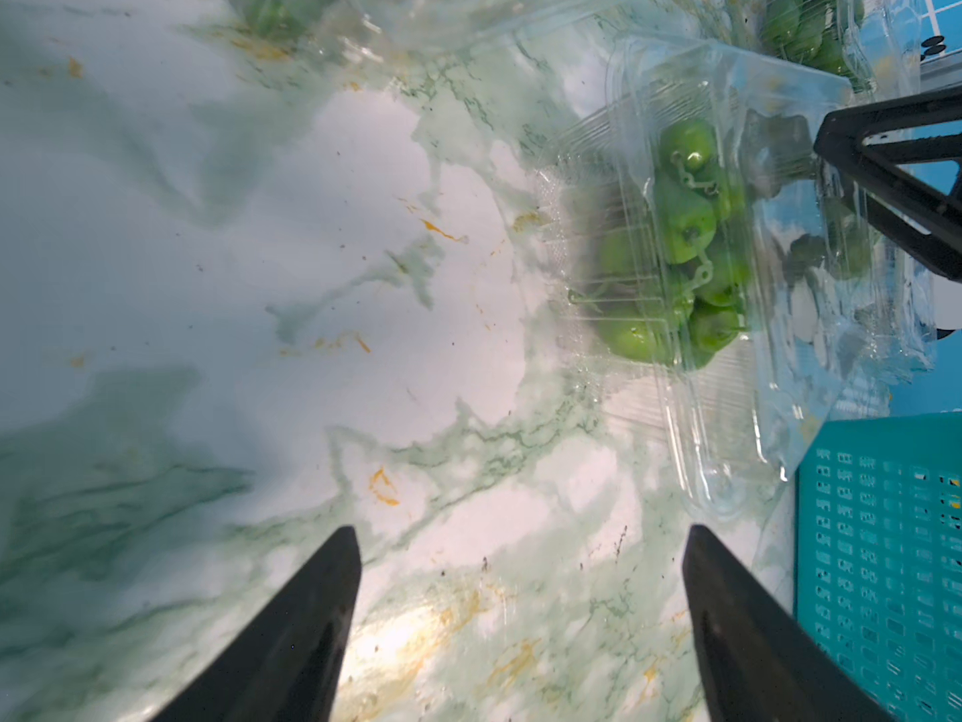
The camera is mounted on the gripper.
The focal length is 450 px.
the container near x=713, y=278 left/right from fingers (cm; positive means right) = +7.6
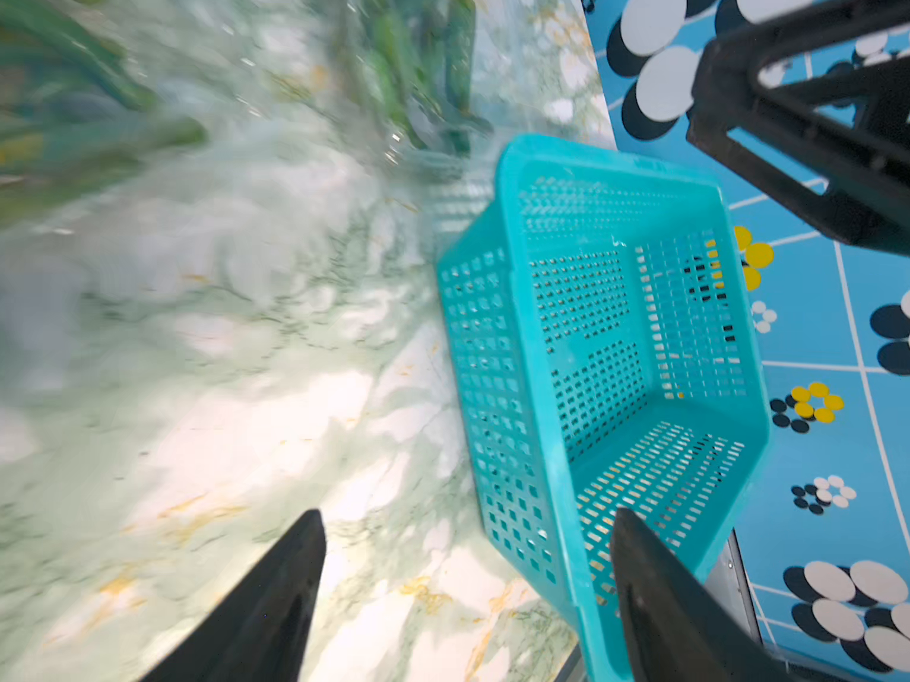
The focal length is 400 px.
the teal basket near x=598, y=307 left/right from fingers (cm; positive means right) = +14.2
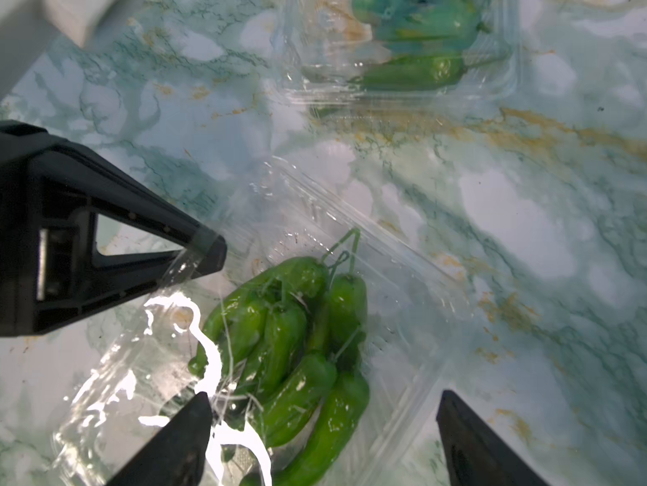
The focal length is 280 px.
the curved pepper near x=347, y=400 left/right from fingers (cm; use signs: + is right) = +1.6
